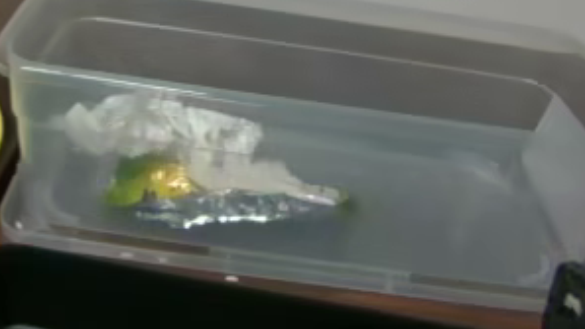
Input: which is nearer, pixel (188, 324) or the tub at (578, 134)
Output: Pixel (188, 324).
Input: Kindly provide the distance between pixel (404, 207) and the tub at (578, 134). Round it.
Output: 10 centimetres.
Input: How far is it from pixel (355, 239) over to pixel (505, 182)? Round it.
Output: 12 centimetres.
